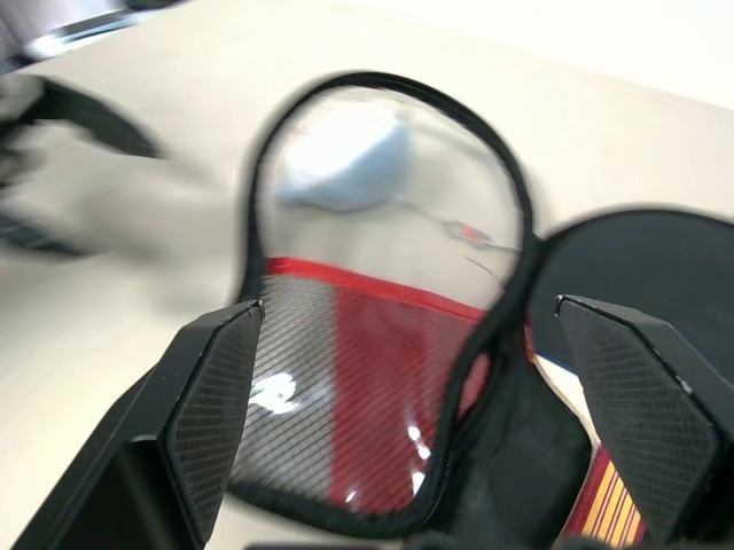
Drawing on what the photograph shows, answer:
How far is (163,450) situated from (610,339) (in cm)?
7.8

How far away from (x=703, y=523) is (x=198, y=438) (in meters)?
0.073

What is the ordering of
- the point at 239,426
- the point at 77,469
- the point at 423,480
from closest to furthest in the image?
1. the point at 77,469
2. the point at 239,426
3. the point at 423,480

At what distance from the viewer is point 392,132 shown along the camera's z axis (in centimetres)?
29.5

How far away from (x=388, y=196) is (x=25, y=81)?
219 millimetres

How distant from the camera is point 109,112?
250mm

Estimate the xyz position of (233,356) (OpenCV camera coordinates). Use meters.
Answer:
(-0.024, 0.015, 0.084)

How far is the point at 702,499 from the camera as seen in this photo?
6.2 centimetres

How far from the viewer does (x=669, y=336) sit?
0.248ft

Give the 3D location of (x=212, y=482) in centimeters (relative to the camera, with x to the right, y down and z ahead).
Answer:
(-2.4, 3.4, 7.3)

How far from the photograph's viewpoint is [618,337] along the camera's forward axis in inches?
3.21

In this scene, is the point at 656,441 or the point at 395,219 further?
the point at 395,219

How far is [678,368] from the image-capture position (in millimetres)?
68

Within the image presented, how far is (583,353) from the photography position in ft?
0.315

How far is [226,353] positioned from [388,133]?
24.2 cm

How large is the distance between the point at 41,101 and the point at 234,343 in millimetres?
235

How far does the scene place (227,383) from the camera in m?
0.081

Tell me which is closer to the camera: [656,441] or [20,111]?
[656,441]

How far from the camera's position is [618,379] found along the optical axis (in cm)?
8.1

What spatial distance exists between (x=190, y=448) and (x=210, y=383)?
0.011 meters

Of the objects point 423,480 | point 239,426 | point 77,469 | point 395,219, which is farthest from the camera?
point 395,219

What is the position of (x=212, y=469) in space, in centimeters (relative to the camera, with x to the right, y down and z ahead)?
(-2.4, 3.2, 7.3)

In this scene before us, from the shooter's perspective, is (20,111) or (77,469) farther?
(20,111)
